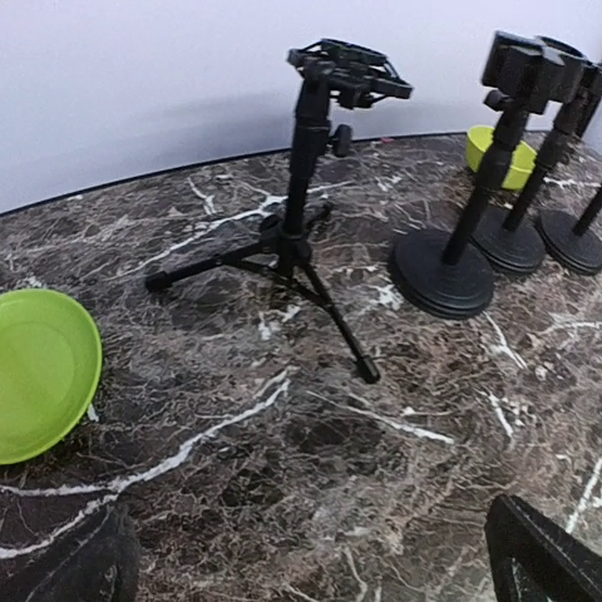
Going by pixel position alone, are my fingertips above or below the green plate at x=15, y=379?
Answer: The fingertips appear below the green plate at x=15, y=379 in the frame.
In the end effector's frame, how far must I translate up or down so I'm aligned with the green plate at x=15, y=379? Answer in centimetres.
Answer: Shift 7.5 cm down.
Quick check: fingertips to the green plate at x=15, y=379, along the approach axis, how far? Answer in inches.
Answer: Estimated 6.3 in.
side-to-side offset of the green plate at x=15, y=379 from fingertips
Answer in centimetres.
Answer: That's 22.0 cm left.
